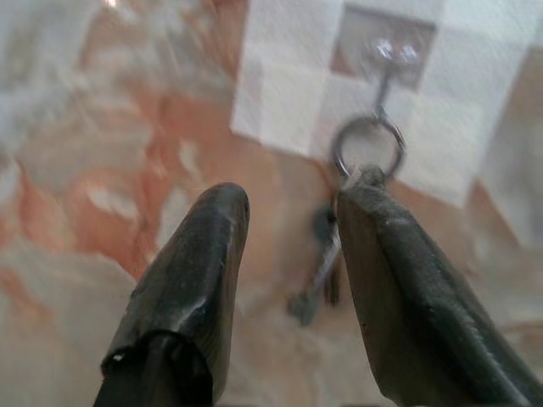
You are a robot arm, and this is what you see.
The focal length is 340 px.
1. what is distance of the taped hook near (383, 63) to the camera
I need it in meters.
0.125
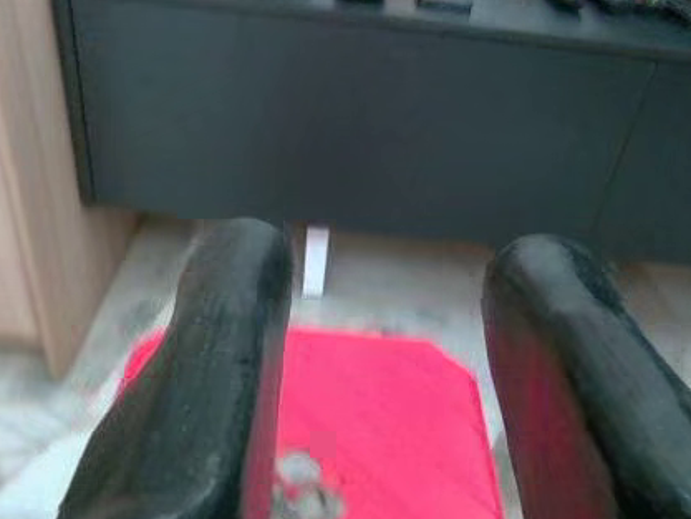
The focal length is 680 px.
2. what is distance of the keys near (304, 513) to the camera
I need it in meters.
0.390
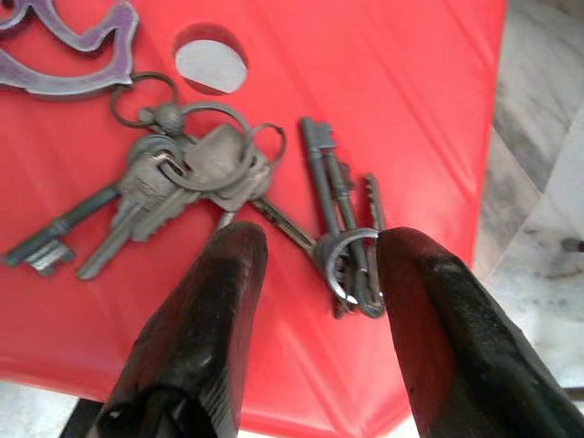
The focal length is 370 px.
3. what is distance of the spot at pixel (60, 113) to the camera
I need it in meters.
0.127
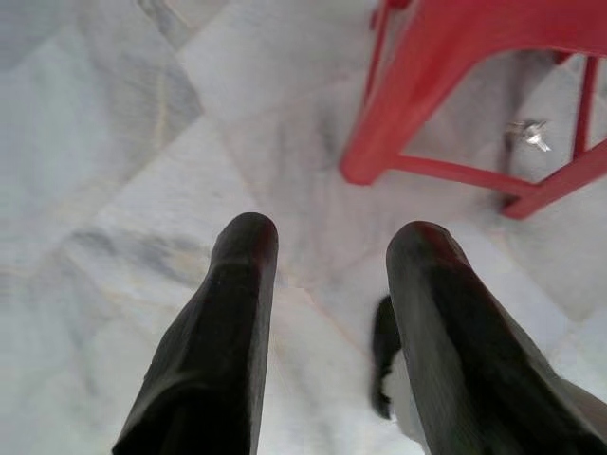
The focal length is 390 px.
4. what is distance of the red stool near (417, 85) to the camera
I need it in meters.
0.357
